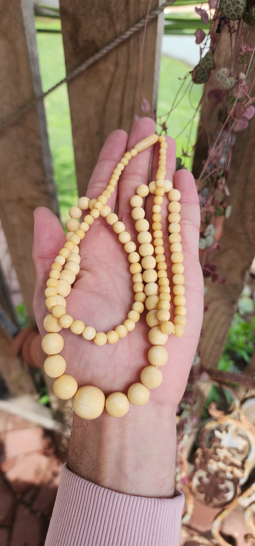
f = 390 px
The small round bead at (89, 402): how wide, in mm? I'd estimate 18 mm.
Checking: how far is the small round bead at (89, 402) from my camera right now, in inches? About 8.1 in.
